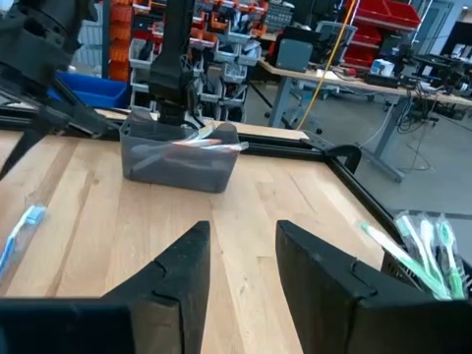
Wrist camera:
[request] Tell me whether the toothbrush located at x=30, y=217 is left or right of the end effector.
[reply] Going by the photo, left.
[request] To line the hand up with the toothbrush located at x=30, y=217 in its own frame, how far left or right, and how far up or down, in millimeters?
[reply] Go 245 mm left and 136 mm down.
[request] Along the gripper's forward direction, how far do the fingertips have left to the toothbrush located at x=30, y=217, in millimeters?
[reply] Around 267 mm to go.
